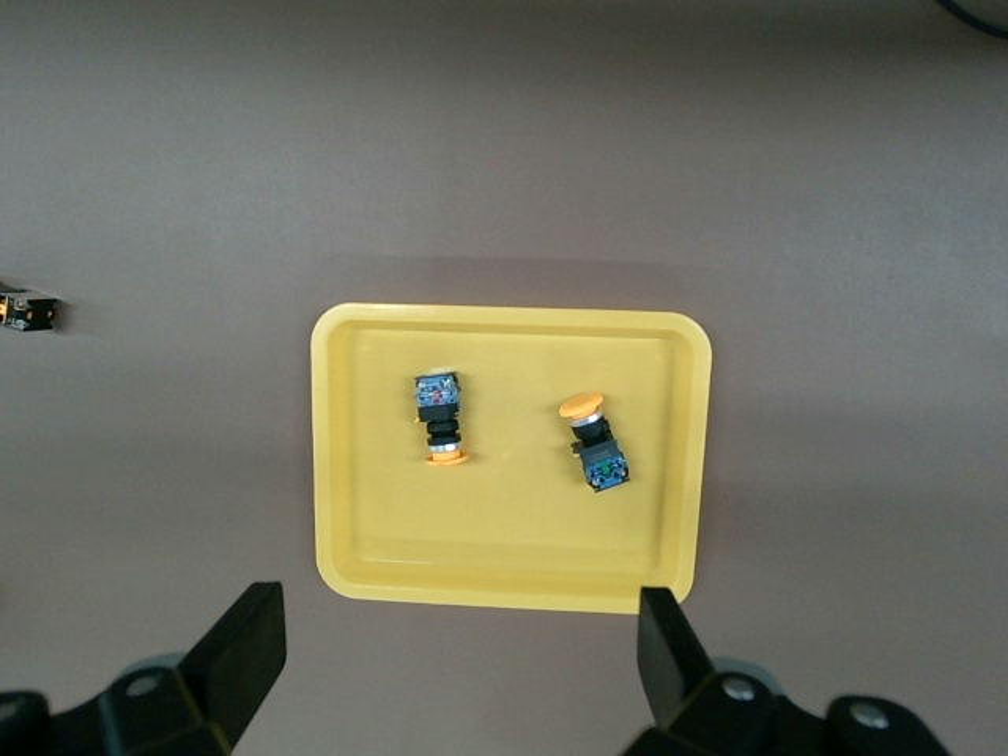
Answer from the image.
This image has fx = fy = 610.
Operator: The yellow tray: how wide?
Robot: approx. 0.329 m
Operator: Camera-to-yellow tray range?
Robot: approx. 0.557 m
